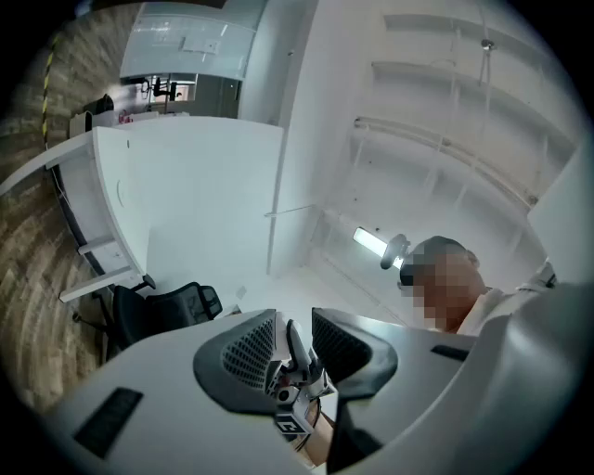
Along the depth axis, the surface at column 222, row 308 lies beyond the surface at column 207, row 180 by 25 cm.
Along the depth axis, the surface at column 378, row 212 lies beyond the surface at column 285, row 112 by 84 cm.
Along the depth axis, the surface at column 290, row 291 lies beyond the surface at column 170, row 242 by 145 cm.
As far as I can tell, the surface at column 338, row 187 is 231 cm from the camera.
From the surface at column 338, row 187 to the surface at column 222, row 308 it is 248 cm.
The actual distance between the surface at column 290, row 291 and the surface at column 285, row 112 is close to 279 cm.
